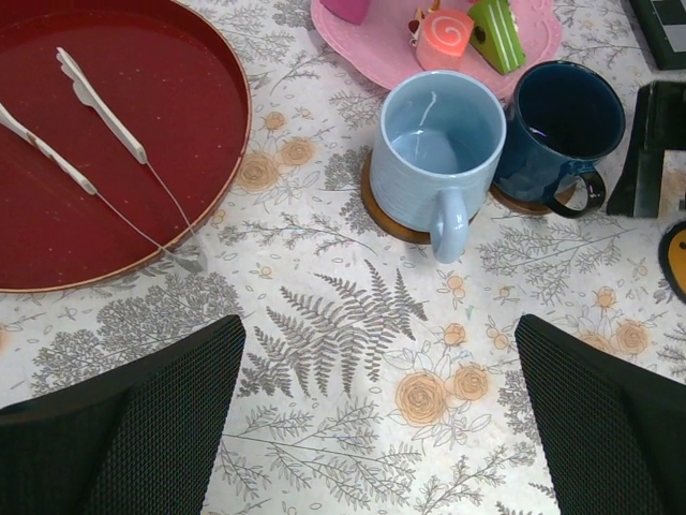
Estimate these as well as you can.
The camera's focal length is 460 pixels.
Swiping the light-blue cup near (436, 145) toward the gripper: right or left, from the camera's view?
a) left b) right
a) left
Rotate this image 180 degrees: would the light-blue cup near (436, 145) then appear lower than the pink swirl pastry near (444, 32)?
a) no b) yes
a) no
